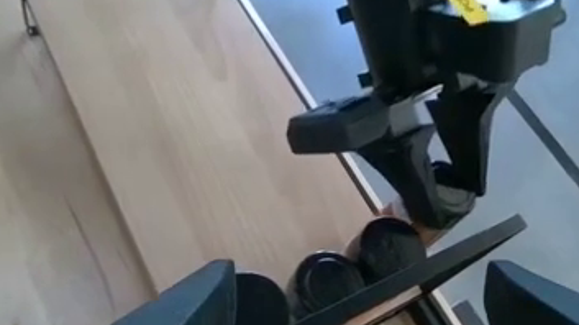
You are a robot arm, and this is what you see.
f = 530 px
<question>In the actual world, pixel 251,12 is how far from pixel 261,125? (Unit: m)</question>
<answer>~0.152 metres</answer>
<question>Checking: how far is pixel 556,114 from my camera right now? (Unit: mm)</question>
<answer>~2030 millimetres</answer>
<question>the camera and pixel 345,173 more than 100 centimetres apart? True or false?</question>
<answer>false</answer>
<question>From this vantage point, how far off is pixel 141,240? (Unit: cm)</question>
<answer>~39.8 centimetres</answer>
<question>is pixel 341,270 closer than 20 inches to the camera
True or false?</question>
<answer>true</answer>
